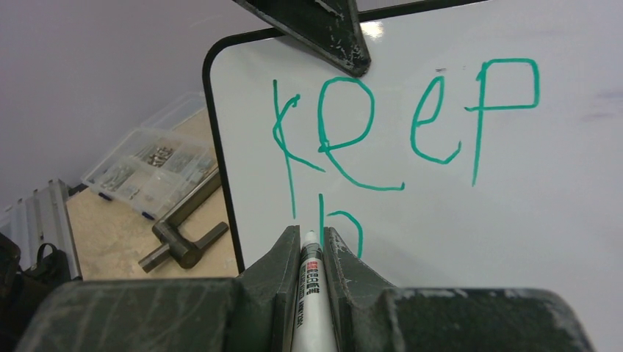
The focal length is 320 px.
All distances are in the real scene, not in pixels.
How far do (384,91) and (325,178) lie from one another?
0.064m

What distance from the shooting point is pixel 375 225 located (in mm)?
207

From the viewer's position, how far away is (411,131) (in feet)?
0.624

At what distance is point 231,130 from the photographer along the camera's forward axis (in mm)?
209

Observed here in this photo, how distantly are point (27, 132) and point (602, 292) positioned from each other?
2.540 feet

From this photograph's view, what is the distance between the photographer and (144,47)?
0.575 meters

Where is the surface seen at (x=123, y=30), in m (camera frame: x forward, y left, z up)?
(0.543, 0.334, 0.259)

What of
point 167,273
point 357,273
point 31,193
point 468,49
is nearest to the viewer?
point 357,273

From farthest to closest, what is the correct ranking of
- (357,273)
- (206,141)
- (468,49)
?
(206,141) > (468,49) > (357,273)

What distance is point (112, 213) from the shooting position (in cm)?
50.2

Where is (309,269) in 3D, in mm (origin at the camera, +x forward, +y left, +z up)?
(104, 2, -29)

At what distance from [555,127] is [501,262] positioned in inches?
3.40

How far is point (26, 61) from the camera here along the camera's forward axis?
49.3cm

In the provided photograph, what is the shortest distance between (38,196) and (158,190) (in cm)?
29.8

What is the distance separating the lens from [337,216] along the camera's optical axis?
8.28 inches

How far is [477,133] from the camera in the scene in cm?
18.4

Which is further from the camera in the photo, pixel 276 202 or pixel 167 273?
pixel 167 273

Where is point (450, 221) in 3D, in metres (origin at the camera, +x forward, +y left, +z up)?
(0.198, -0.083, -0.025)

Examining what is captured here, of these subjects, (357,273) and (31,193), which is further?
(31,193)

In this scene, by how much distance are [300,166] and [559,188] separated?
0.153 metres

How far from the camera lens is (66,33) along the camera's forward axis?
0.502 m

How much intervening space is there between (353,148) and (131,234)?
16.10 inches

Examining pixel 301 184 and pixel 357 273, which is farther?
pixel 301 184
